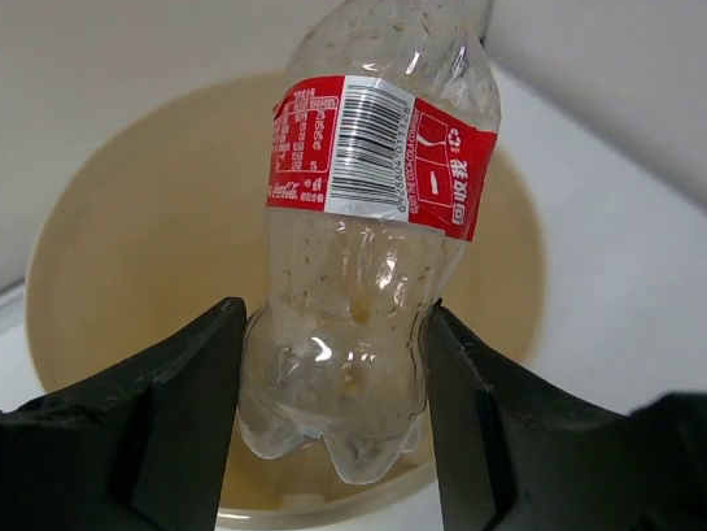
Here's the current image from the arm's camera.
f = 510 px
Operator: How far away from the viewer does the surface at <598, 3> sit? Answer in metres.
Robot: 0.53
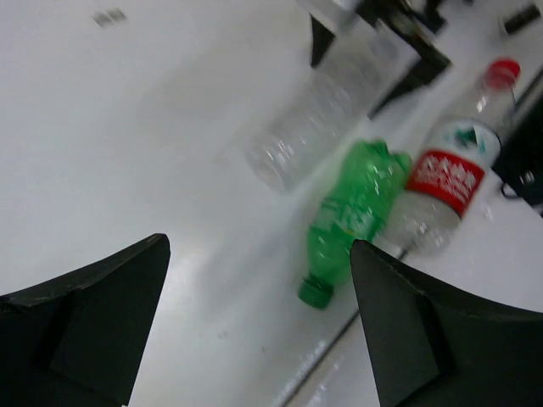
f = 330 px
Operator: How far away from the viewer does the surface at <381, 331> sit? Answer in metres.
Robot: 0.11
